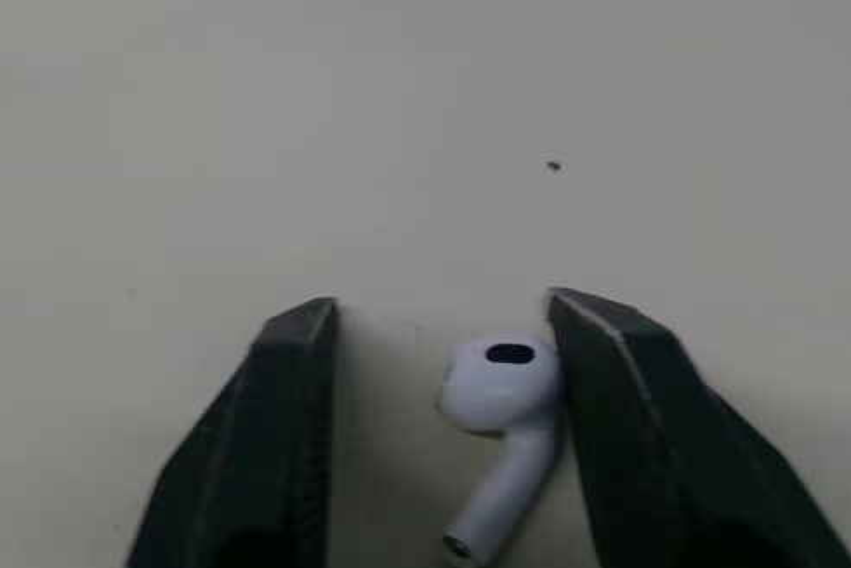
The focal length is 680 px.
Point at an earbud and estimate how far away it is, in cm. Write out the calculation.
Location: (504, 377)
Edges: (500, 336), (500, 551)
Size in pixels = 551 - 336 = 215 px
Physical size ≈ 2.8 cm
Distance from the camera = focal length × physical size / size in pixels = 680 × 2.8 / 215 = 8.9 cm
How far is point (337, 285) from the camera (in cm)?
10.5
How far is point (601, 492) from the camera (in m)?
0.075
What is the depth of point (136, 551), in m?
0.060
